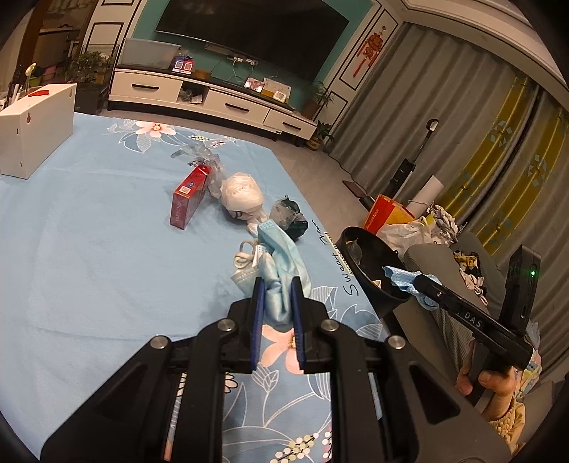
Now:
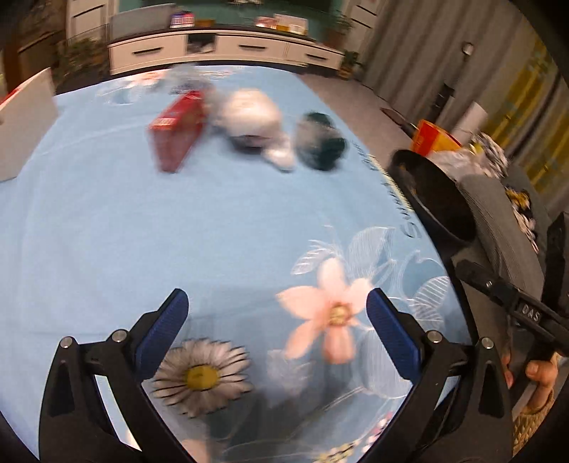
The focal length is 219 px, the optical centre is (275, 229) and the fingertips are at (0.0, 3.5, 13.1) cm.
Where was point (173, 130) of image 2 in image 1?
[189, 198]
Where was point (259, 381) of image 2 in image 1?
[241, 381]
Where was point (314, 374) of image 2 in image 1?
[280, 380]
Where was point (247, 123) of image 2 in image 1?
[241, 203]
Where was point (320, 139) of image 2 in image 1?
[289, 220]
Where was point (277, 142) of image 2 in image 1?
[257, 218]
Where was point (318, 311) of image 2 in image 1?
[281, 337]
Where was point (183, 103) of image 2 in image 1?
[196, 177]
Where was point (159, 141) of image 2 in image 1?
[177, 204]
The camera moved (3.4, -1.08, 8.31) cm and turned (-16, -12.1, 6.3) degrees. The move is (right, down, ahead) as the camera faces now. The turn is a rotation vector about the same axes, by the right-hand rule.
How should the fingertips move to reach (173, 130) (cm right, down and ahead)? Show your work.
In image 1: (189, 198)
Lens distortion: too large to triangulate
Depth ≈ 16.8 cm
Right of the camera ≈ -9.2 cm
Down from the camera ≈ -8.9 cm
Offset = (right, down, depth) - fingertips = (-9.2, -8.9, 16.8) - (0.0, 3.5, 13.1) = (-9.2, -12.4, 3.7) cm
Between the fingers? no
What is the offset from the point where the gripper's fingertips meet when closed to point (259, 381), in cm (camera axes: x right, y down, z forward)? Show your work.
In image 1: (241, 381)
Lens distortion: too large to triangulate
Depth ≈ 12.2 cm
Right of the camera ≈ -1.1 cm
Down from the camera ≈ 10.4 cm
Offset = (right, down, depth) - fingertips = (-1.1, 10.4, 12.2) - (0.0, 3.5, 13.1) = (-1.1, 6.9, -0.9) cm
Between the fingers? no
